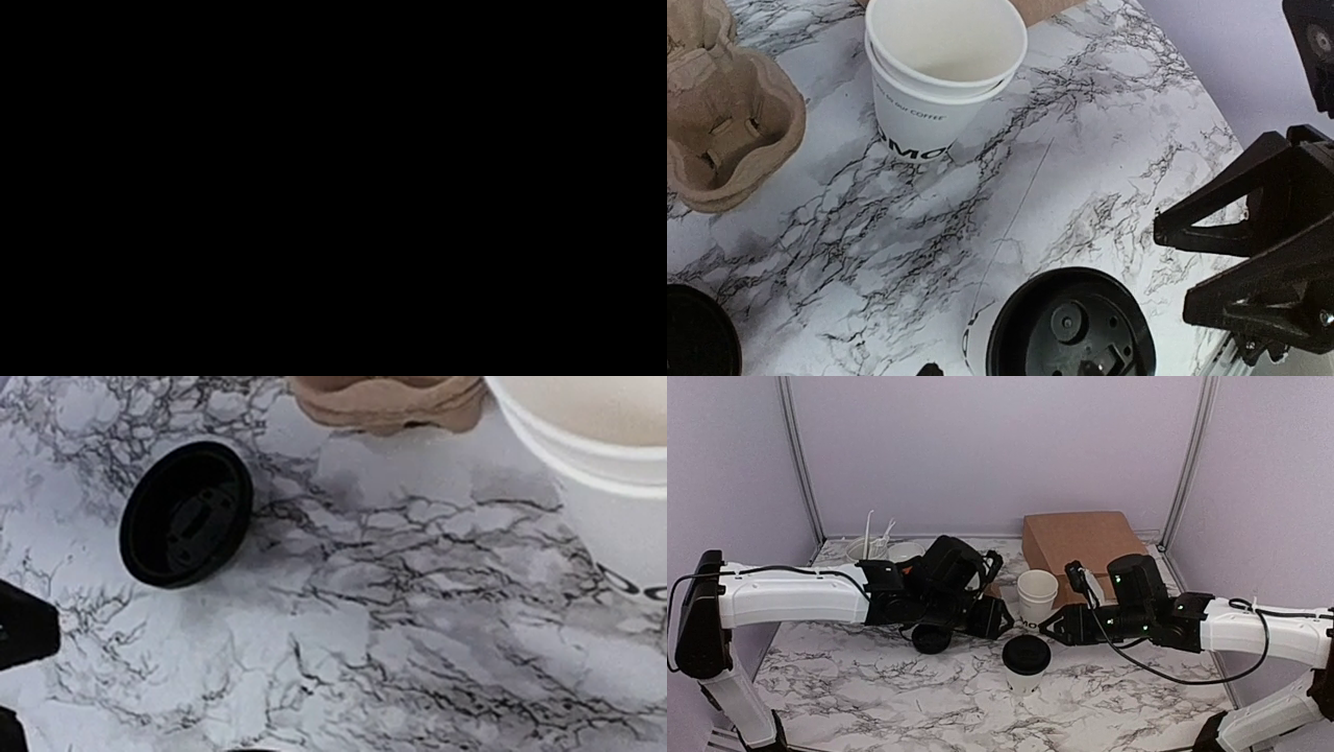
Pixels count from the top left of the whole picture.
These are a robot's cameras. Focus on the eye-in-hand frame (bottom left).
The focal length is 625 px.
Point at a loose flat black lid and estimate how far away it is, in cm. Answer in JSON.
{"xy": [186, 516], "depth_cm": 36.3}
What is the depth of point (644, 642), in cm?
20.8
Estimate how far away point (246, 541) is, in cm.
34.0
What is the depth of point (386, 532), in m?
0.291
